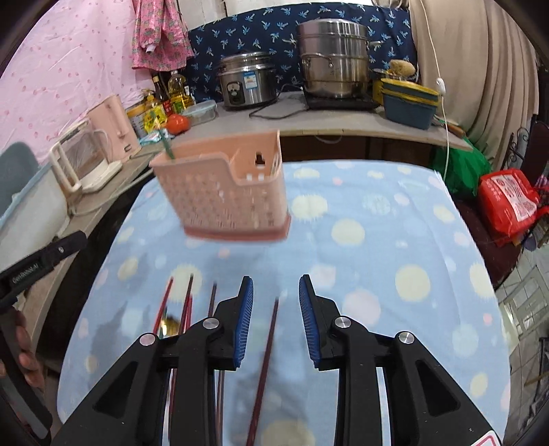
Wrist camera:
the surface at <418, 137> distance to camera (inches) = 19.9
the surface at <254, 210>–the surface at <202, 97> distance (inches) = 46.8
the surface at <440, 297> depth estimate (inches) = 8.1
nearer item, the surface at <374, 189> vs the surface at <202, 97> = surface at <374, 189>
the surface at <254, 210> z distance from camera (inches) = 11.3
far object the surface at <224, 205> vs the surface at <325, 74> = surface at <325, 74>
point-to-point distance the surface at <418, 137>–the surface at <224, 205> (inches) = 24.1
